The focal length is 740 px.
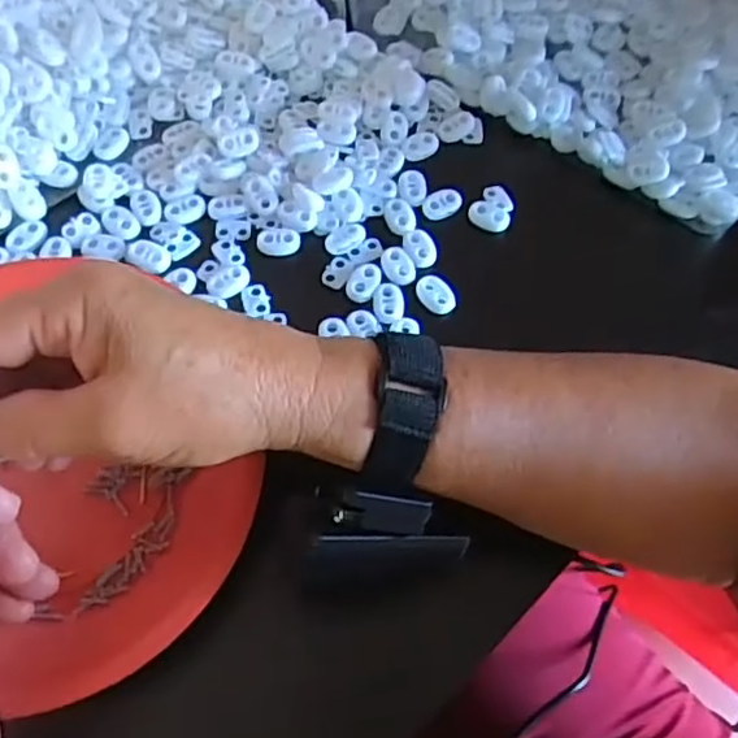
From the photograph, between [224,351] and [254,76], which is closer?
[224,351]

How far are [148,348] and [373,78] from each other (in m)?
0.256

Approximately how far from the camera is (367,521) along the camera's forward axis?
272 mm

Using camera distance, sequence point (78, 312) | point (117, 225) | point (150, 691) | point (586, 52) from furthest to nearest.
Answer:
1. point (586, 52)
2. point (117, 225)
3. point (150, 691)
4. point (78, 312)

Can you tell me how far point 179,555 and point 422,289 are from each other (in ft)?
0.575

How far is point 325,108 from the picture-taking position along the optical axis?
0.415 metres

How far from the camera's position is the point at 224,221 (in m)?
0.395

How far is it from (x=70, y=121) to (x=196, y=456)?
0.808 feet

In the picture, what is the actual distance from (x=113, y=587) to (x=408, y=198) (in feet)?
0.803

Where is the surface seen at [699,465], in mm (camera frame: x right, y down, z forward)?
(123, 36, 274)

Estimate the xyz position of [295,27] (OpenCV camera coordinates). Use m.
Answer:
(-0.042, -0.196, 0.423)

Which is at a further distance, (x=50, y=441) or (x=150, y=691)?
(x=150, y=691)

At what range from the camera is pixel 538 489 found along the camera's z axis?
10.90 inches

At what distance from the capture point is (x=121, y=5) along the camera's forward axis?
41.2cm

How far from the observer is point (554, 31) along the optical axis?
45.1 cm

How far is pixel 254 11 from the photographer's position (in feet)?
1.379

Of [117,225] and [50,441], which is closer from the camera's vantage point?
[50,441]

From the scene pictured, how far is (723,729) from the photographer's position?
0.427 m

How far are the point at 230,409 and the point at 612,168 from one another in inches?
10.80

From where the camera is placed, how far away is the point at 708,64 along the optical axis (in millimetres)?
435

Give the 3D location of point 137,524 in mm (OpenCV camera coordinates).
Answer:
(-103, 69, 325)

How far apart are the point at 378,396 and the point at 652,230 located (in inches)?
9.15

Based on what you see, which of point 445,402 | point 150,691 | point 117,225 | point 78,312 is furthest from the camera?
point 117,225
